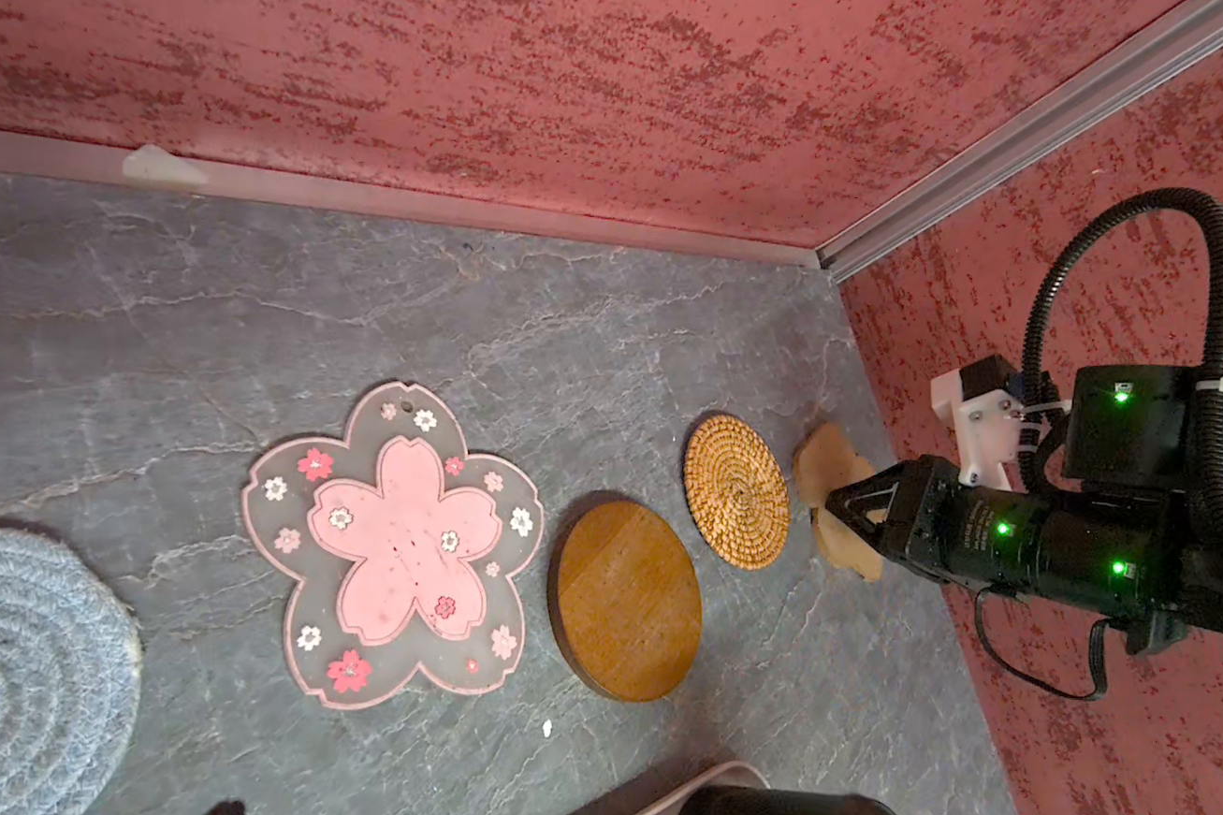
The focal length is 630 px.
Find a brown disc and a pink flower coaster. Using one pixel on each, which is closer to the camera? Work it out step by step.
Brown disc: pixel (623, 589), depth ≈ 36.9 cm
Pink flower coaster: pixel (399, 523), depth ≈ 31.6 cm
Compare the depths: 31.6 < 36.9
Closer to the camera: pink flower coaster
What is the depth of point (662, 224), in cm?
53.3
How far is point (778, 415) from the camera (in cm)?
52.1
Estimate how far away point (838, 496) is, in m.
0.495
